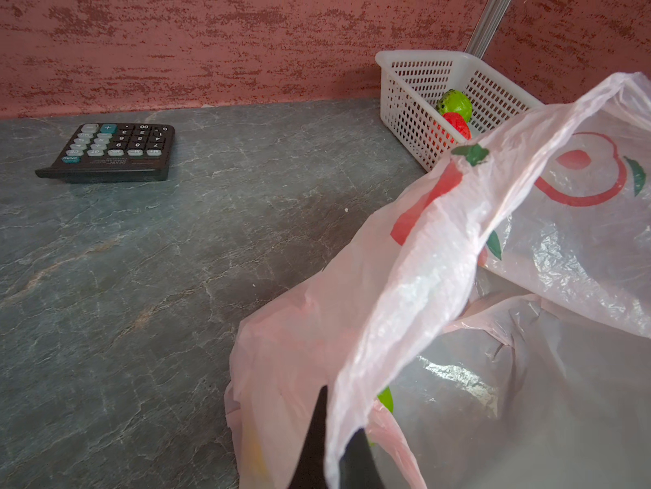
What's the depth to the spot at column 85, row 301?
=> 27.8 cm
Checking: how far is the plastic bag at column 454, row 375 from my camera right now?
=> 28.2 cm
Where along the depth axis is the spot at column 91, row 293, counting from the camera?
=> 28.4 cm
